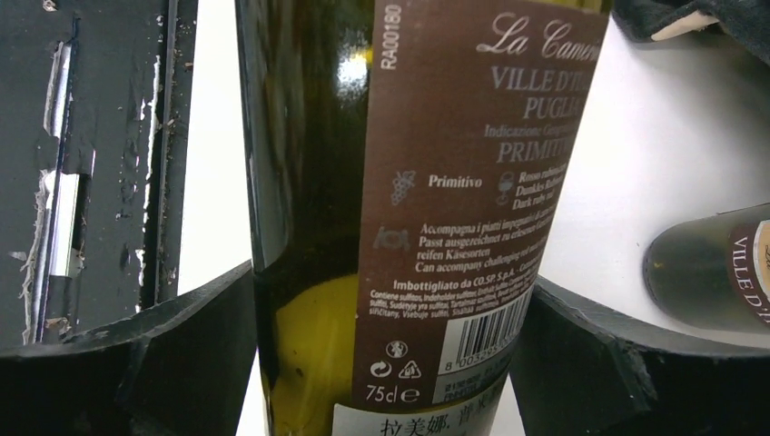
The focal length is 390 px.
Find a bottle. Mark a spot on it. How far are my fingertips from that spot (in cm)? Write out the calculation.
Where the fingertips would meet: pixel (378, 263), depth ≈ 15.0 cm
Bottle: pixel (706, 259), depth ≈ 22.6 cm
Ahead = object depth − fingertip depth = 22.6 − 15.0 = 7.6 cm
Right of the fingertips ≈ 19.0 cm
Down from the fingertips ≈ 0.6 cm
Total distance = √(ahead² + right² + down²) = √(7.6² + 19.0² + 0.6²) = 20.5 cm
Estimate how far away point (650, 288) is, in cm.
27.4
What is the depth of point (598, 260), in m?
0.28
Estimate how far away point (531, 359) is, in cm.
10.8
